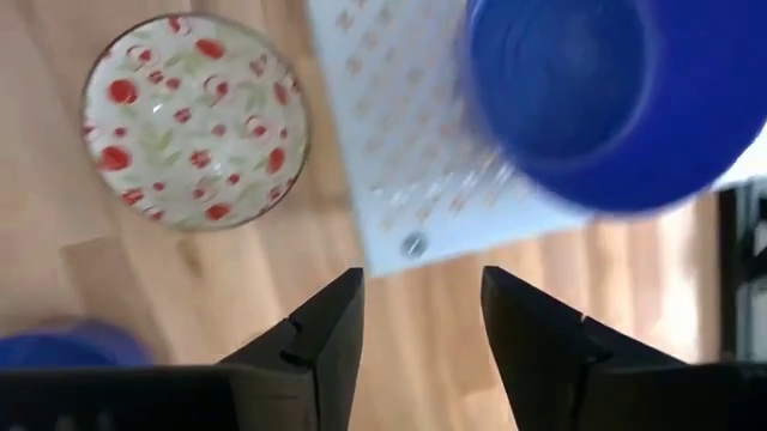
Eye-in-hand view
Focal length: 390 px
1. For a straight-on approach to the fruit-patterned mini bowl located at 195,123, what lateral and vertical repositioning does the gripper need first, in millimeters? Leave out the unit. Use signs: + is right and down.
(-146, -22)
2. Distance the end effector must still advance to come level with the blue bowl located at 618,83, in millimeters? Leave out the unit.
84
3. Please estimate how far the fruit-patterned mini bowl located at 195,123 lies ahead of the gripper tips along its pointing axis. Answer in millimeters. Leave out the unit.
176
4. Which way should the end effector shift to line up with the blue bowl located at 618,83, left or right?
right
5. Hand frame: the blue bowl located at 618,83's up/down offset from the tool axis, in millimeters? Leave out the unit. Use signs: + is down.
-51
